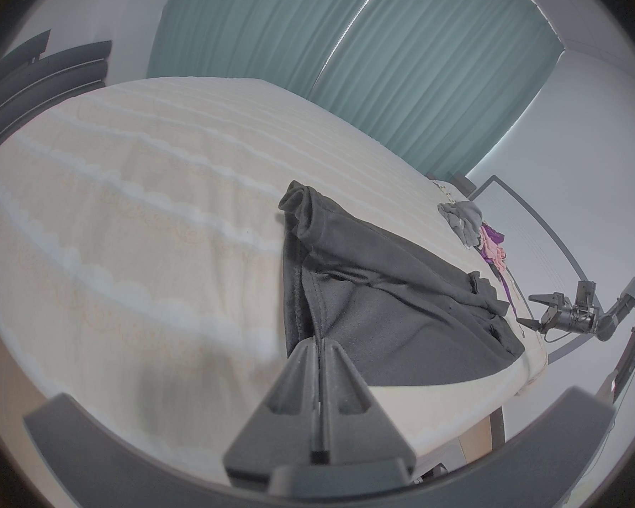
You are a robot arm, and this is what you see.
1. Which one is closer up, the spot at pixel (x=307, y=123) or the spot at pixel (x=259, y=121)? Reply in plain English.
The spot at pixel (x=259, y=121) is closer.
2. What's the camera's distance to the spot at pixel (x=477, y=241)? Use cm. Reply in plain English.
52 centimeters.
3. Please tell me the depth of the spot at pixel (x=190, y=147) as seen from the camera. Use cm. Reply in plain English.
17 centimeters or so.
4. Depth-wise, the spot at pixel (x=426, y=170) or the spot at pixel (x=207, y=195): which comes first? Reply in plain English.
The spot at pixel (x=207, y=195) is nearer.
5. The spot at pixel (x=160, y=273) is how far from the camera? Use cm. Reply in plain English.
The spot at pixel (x=160, y=273) sits about 9 centimeters away.
